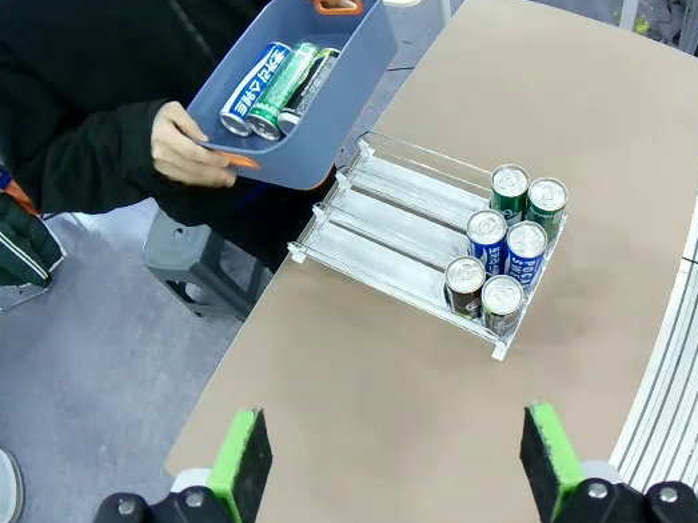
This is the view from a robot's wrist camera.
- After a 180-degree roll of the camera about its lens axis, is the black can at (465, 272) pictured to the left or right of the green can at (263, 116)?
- left
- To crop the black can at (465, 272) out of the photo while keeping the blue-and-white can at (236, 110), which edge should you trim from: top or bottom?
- bottom
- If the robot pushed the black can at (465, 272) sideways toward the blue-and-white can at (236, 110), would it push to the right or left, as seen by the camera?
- left
